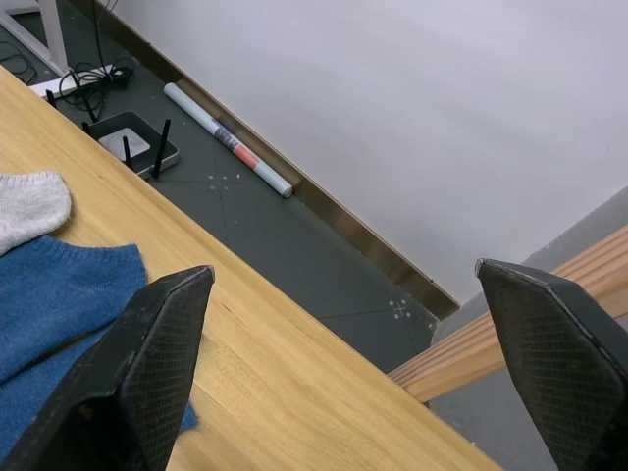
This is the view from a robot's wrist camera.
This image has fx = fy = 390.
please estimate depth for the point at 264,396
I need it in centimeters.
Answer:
27.6
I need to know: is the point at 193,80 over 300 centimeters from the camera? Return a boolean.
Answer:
false
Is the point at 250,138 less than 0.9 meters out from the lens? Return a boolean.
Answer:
false
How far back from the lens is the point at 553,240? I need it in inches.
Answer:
35.8
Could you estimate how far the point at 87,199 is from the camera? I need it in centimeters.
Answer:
32.6
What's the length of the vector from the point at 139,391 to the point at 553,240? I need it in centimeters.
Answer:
103.5
